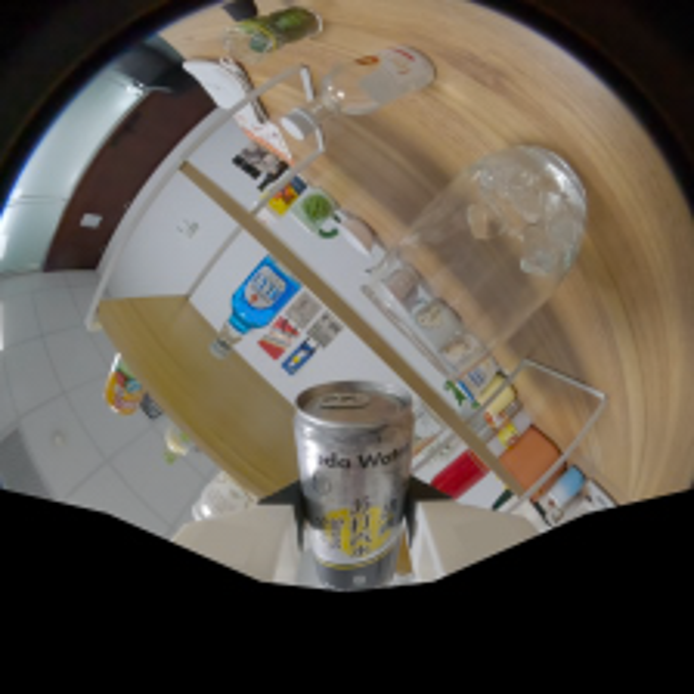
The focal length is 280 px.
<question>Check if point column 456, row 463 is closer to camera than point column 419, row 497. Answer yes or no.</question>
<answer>No</answer>
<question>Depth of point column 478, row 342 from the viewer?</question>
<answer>Approx. 9.3 centimetres</answer>
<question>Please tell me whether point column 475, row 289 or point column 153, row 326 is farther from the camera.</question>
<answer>Point column 153, row 326</answer>
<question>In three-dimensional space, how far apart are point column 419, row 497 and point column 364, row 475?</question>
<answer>Approx. 3.1 centimetres</answer>
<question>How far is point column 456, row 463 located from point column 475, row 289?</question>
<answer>Approx. 22.4 centimetres</answer>
